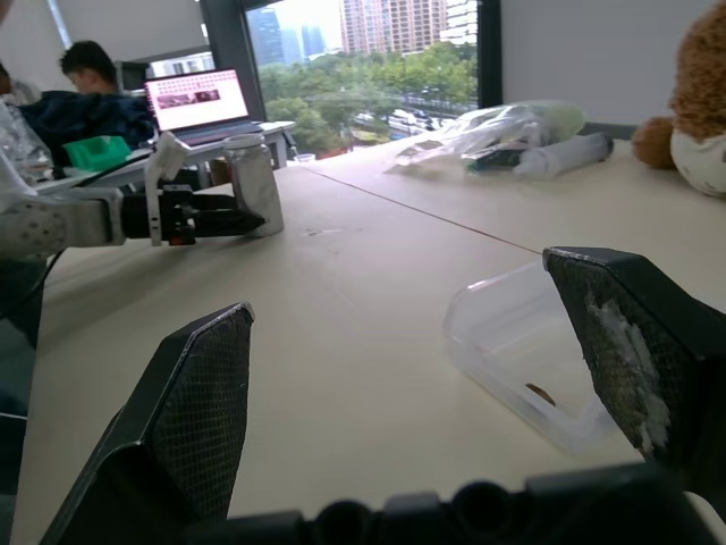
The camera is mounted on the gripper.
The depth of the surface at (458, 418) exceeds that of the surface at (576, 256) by 13 cm.
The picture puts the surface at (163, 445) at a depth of 6 cm.
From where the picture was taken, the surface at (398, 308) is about 32 cm away.
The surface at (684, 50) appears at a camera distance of 37 cm.
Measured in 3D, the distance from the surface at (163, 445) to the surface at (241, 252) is 38 cm.
